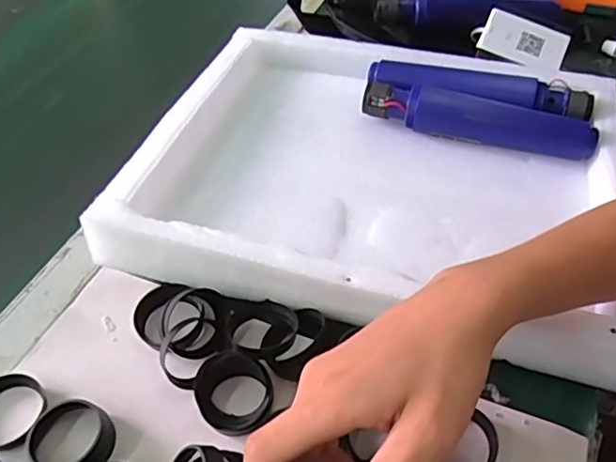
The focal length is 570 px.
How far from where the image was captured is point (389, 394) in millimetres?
246

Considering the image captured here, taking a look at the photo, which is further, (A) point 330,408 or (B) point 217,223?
(B) point 217,223

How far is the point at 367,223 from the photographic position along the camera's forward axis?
1.374 feet

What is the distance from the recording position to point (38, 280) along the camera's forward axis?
0.43m

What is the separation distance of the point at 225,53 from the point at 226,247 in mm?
251

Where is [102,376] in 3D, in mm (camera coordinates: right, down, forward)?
(-128, 91, 369)

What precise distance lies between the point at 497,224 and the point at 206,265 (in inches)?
8.27

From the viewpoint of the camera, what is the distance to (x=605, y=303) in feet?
1.10

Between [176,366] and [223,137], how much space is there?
0.19m

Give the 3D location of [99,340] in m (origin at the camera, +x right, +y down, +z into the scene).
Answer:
(-0.137, 0.072, 0.388)

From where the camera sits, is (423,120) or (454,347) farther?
(423,120)

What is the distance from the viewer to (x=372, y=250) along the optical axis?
0.40 metres

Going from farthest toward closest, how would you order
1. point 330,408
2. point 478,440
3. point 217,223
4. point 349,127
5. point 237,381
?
1. point 349,127
2. point 217,223
3. point 237,381
4. point 478,440
5. point 330,408

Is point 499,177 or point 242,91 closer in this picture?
point 499,177

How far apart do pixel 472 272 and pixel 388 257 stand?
0.346 ft

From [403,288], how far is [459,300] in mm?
70

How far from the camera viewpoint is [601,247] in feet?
1.01

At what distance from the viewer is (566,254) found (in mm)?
294

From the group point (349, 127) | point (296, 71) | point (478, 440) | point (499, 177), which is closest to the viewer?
point (478, 440)

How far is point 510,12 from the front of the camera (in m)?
0.54

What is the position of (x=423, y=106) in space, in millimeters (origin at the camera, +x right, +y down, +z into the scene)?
(96, -103, 470)

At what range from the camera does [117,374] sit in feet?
1.21

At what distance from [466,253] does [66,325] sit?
27.8 cm
